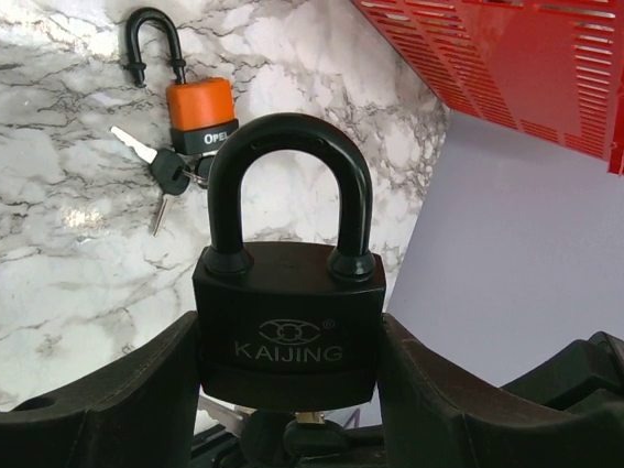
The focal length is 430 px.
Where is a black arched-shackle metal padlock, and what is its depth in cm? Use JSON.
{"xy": [291, 311], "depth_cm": 11.5}
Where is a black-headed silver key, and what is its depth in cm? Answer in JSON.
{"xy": [168, 170], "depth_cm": 28.3}
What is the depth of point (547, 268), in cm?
62.2
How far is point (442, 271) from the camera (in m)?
0.71
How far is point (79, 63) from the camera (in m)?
0.23
